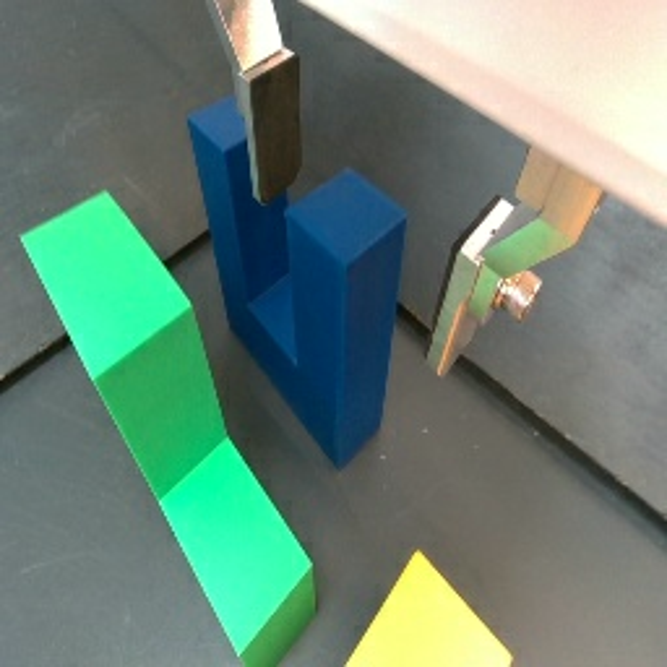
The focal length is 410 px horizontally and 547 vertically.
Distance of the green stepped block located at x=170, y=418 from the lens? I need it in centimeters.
13.1 cm

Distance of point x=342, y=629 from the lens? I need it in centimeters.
16.5 cm

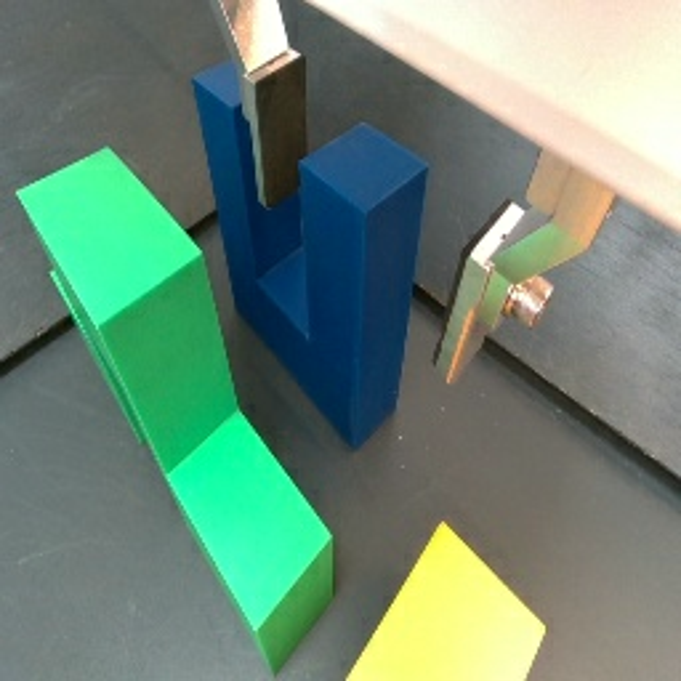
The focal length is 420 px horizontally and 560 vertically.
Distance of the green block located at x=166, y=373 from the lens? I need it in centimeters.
12.0 cm

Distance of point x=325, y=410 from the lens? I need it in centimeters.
20.0 cm

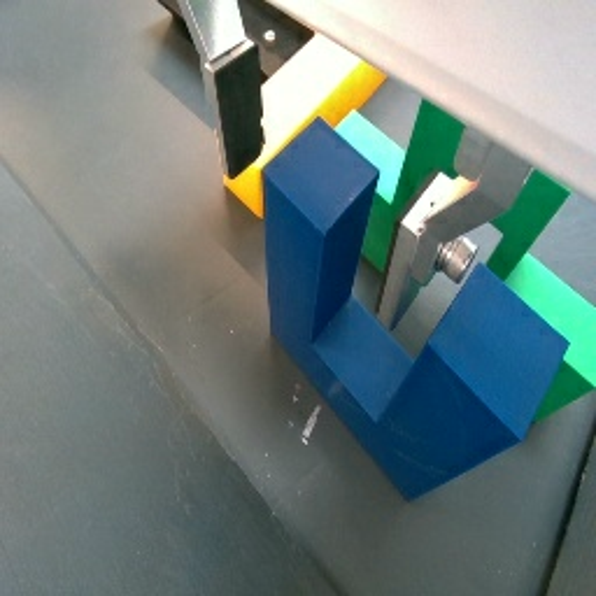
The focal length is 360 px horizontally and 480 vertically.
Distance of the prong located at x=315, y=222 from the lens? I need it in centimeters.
11.9 cm

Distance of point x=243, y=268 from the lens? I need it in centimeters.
23.0 cm

